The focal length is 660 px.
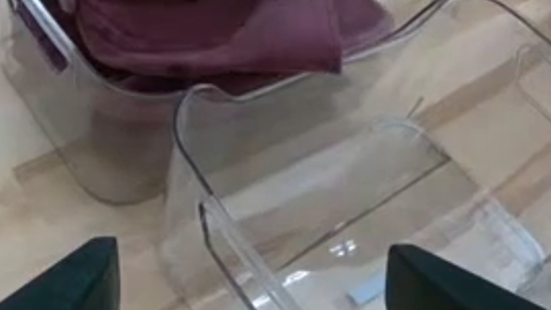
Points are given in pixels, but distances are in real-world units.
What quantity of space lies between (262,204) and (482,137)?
190 millimetres

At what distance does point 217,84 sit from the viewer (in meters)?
0.334

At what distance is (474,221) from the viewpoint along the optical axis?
0.449 metres

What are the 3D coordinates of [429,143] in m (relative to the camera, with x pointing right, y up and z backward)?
(0.106, 0.008, -0.479)

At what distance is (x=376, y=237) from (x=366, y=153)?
65 mm

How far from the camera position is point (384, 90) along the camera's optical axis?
1.640 feet

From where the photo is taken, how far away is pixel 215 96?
31.6 centimetres

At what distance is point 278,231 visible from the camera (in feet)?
1.294

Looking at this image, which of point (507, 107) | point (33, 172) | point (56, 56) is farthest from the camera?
point (507, 107)

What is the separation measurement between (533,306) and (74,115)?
29.8 centimetres

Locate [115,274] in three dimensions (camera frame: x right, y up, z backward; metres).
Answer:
(-0.024, -0.018, -0.097)

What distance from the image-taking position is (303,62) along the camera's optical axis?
33.2 cm

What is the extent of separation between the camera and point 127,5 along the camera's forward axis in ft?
1.131

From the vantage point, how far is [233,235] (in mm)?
272

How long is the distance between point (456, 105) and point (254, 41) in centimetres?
23.3

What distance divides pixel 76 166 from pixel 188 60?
94 mm

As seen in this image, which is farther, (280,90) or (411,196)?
(411,196)

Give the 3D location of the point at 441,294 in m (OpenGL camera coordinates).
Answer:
(0.022, -0.019, -0.091)

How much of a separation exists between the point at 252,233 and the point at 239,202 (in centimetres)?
2.1

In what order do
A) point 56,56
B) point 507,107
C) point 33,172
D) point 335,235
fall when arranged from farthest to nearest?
point 507,107 → point 335,235 → point 33,172 → point 56,56

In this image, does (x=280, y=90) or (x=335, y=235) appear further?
(x=335, y=235)

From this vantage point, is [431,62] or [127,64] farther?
[431,62]

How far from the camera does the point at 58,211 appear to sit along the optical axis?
1.168 feet
